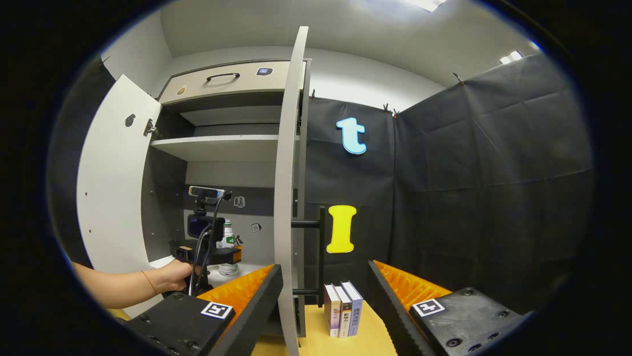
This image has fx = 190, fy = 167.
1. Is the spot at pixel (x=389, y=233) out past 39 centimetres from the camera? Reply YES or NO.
YES
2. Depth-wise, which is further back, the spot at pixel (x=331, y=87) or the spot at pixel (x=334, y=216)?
the spot at pixel (x=331, y=87)
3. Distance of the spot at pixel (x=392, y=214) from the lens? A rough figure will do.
roughly 77 centimetres
